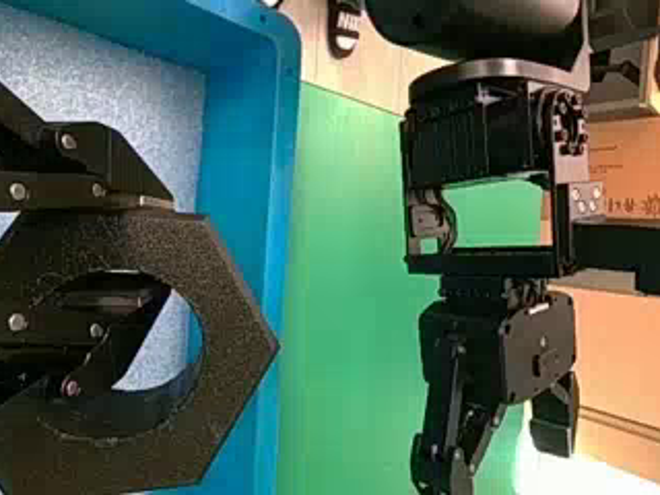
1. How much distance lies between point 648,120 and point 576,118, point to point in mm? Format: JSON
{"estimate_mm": 2254}
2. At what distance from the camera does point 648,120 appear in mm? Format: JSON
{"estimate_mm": 1950}
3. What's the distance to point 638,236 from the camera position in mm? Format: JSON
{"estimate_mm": 175}
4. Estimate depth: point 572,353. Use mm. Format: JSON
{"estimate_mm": 256}
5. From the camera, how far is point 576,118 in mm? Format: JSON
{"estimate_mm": 210}
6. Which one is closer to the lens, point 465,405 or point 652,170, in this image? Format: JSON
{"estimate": "point 465,405"}
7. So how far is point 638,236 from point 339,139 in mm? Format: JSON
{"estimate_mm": 343}
